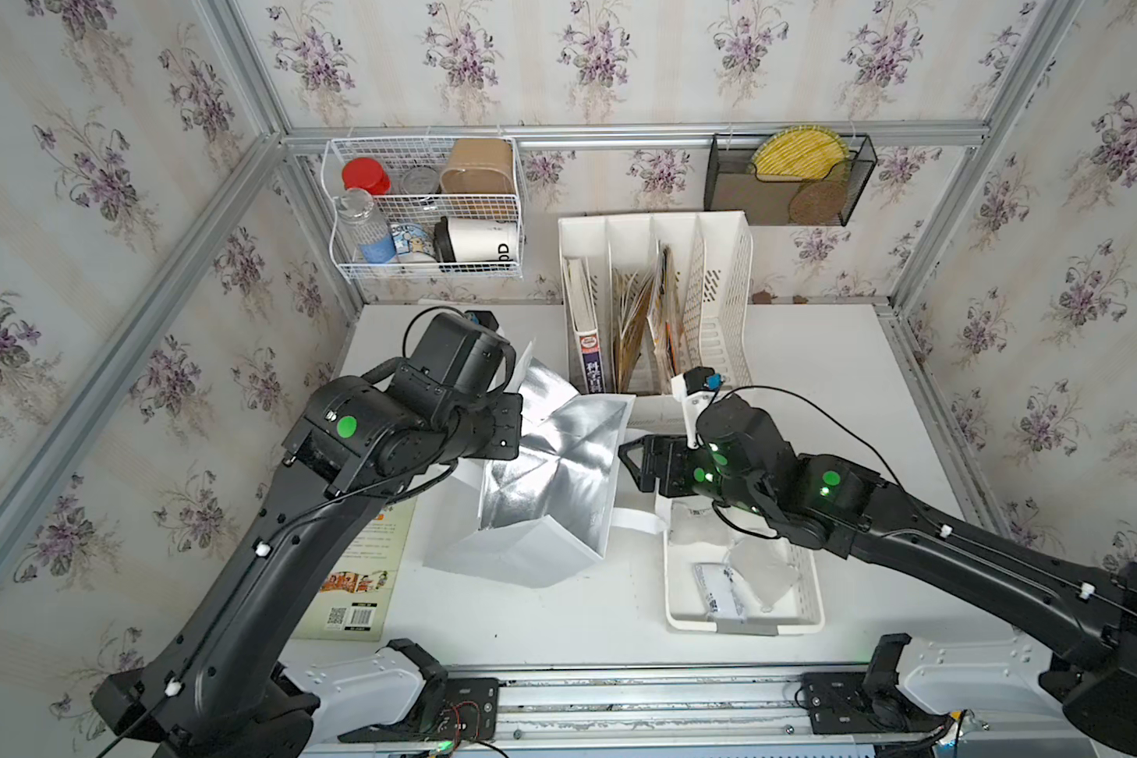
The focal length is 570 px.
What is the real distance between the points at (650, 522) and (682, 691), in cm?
25.5
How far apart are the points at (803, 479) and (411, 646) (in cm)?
50.5
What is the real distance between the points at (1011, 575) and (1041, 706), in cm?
15.5
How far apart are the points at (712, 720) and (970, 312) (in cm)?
84.4
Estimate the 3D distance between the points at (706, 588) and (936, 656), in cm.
29.6
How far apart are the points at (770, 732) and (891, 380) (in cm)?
66.4
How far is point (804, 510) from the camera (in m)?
0.507
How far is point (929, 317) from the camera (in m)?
1.188
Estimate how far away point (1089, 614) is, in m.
0.413
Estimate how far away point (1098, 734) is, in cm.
44.6
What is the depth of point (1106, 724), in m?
0.432
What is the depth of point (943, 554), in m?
0.462
